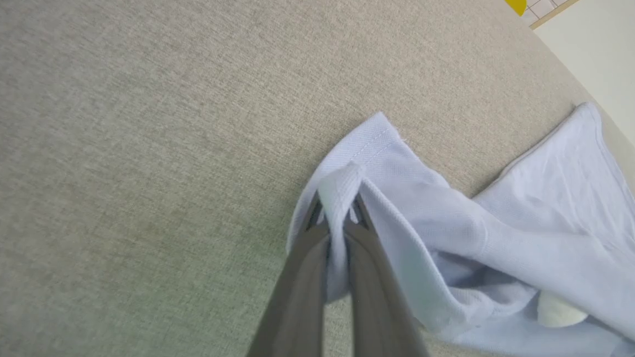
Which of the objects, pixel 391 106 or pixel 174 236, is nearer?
pixel 174 236

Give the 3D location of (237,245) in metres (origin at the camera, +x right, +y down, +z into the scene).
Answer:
(-0.035, 0.029, 0.119)

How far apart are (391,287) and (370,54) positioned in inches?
6.01

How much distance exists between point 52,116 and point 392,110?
16.4 cm

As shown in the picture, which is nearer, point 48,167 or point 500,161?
point 48,167

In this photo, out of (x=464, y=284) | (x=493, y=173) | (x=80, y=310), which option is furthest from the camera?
(x=493, y=173)

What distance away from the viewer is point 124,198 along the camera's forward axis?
10.7 centimetres

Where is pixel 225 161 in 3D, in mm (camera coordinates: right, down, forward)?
(-42, -8, 123)

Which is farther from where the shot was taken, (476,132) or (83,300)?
(476,132)

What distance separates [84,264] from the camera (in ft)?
0.322

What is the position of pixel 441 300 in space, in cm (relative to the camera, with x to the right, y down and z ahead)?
(5.3, 5.3, 11.5)

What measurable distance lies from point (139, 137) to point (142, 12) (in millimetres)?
60

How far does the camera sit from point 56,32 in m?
0.106

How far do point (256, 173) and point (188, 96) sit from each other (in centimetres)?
4.6

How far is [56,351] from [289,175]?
0.106 meters

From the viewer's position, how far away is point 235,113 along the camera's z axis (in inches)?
5.07

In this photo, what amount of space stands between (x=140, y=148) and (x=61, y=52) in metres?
0.049

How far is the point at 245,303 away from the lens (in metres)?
0.115

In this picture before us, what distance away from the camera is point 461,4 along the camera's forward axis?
9.39 inches

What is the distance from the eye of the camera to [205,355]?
0.349 feet

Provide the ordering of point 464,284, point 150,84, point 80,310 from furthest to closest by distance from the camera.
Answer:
point 464,284
point 150,84
point 80,310

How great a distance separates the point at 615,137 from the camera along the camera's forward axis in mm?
334

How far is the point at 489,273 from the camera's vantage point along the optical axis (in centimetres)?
15.6
